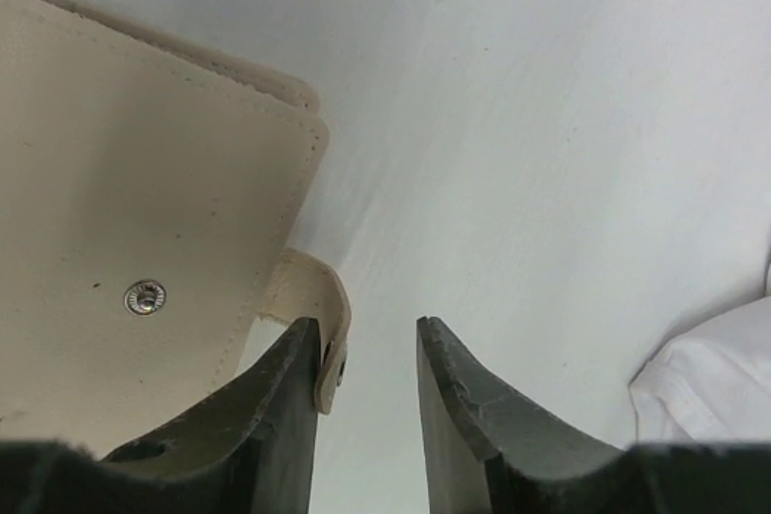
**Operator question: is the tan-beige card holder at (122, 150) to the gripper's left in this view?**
Yes.

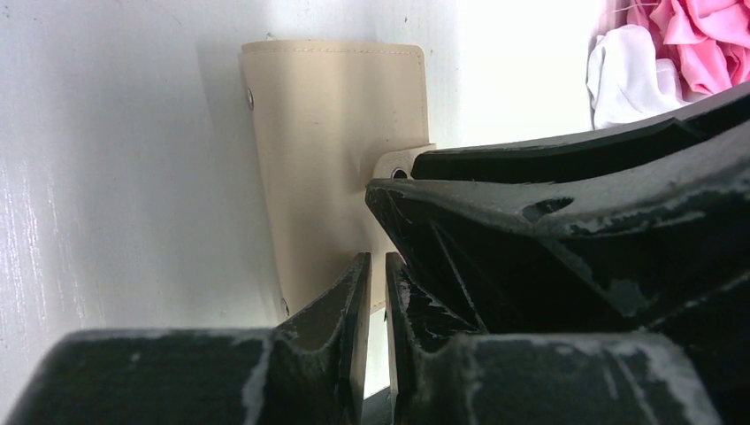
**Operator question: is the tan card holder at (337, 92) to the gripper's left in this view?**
Yes.

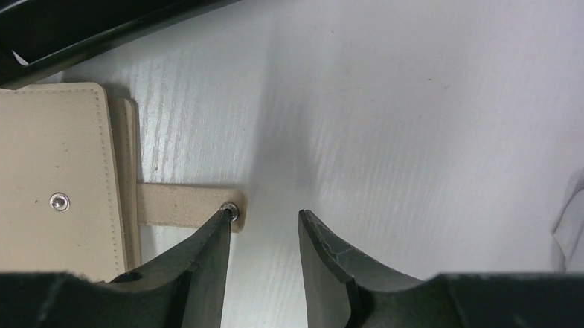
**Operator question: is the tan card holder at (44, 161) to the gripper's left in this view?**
Yes.

